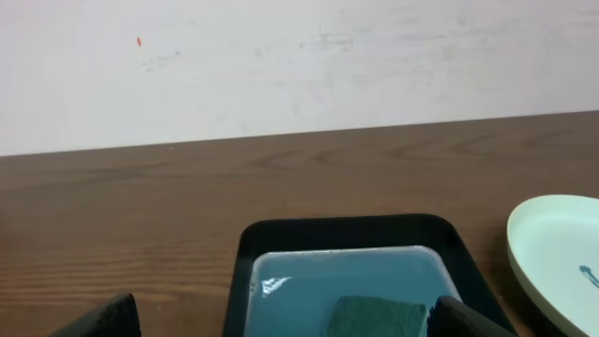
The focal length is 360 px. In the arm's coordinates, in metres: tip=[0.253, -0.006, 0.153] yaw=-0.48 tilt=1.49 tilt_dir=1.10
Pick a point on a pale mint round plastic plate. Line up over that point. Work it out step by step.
Pale mint round plastic plate: pixel (573, 233)
Going straight down, the gripper lands: below the image
Offset right in the image ≈ 0.245 m
Offset up in the image ≈ 0.185 m
Image right, in the arm's axes = (cos(yaw), sin(yaw)) = (cos(-0.48), sin(-0.48)) = (0.887, -0.462)
Image up, in the arm's axes = (-sin(yaw), cos(yaw)) = (0.462, 0.887)
Move = offset right × image right + offset up × image up = 0.245 × (0.887, -0.462) + 0.185 × (0.462, 0.887) = (0.303, 0.051) m
Goal = tip + move = (0.253, -0.006) + (0.303, 0.051) = (0.556, 0.045) m
Length of the move = √(0.303² + 0.051²) = 0.307 m
Lined up to begin with (within 0.02 m)? 0.307 ≥ 0.02, so no
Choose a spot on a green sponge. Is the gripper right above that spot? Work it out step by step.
Green sponge: pixel (377, 325)
Going straight down, the gripper lands: below the image
Offset right in the image ≈ 0.055 m
Offset up in the image ≈ 0.100 m
Image right, in the arm's axes = (cos(yaw), sin(yaw)) = (cos(-0.48), sin(-0.48)) = (0.887, -0.462)
Image up, in the arm's axes = (-sin(yaw), cos(yaw)) = (0.462, 0.887)
Move = offset right × image right + offset up × image up = 0.055 × (0.887, -0.462) + 0.100 × (0.462, 0.887) = (0.095, 0.063) m
Goal = tip + move = (0.253, -0.006) + (0.095, 0.063) = (0.348, 0.057) m
Length of the move = √(0.095² + 0.063²) = 0.114 m
Lined up (within 0.02 m)? 0.114 ≥ 0.02, so no
